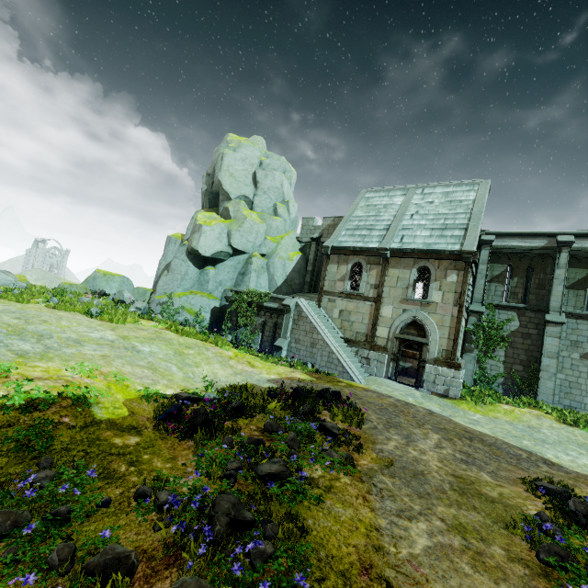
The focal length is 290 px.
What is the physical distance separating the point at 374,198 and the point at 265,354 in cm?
1424

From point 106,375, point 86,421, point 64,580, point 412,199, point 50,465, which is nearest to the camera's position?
point 64,580

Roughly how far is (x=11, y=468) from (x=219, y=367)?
331 inches

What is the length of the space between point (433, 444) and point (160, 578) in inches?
307

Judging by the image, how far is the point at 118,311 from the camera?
1463cm

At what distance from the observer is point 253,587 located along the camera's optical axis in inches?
127

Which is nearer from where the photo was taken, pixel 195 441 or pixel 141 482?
pixel 141 482

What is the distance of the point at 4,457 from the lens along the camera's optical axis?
4344 millimetres

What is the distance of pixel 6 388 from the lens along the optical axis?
17.1 feet

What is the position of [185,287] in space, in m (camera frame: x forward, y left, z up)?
(22.31, 8.26, 0.52)

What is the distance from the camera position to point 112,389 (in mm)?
7352

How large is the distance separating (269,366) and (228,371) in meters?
2.89

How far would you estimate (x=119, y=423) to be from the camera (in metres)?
5.98

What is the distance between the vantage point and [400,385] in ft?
51.9

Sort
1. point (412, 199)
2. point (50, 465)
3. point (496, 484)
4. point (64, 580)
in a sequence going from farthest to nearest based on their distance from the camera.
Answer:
1. point (412, 199)
2. point (496, 484)
3. point (50, 465)
4. point (64, 580)

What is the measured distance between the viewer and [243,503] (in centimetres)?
447

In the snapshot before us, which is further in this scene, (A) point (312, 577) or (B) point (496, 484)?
(B) point (496, 484)

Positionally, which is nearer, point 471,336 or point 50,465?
point 50,465

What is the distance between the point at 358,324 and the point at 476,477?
11312mm

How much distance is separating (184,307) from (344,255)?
11.6 meters

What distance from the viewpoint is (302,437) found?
7.04 metres

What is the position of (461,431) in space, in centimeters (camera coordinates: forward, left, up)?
(1012, -577, -473)

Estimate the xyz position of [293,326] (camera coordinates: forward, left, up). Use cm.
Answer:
(1741, 3, -193)
